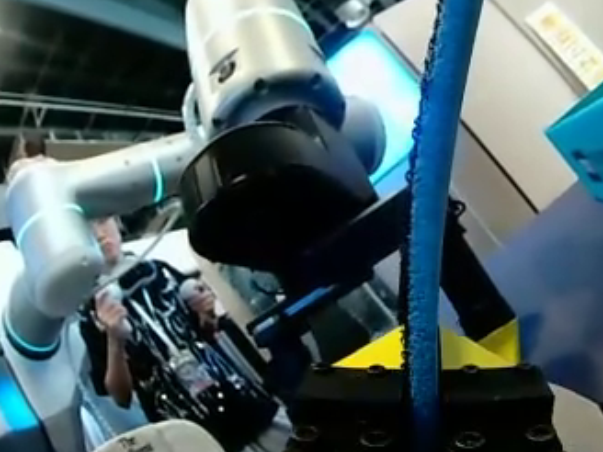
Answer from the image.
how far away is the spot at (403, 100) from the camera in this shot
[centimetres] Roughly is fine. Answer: About 171 cm
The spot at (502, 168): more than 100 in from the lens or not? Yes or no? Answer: No
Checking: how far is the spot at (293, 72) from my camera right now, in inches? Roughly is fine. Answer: About 8 in
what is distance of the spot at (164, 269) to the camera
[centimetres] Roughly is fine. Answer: About 129 cm
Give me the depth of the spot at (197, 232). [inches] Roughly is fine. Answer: About 6 in
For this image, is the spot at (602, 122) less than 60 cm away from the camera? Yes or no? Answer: Yes
